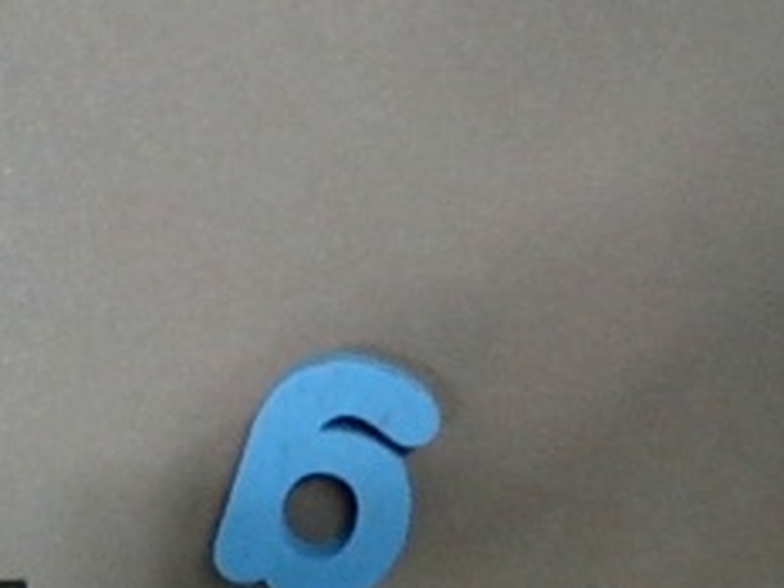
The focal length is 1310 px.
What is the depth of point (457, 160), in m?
0.174
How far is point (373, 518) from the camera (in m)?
0.170
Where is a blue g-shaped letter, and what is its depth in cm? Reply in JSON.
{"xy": [346, 413], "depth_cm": 16.9}
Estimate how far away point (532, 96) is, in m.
0.174
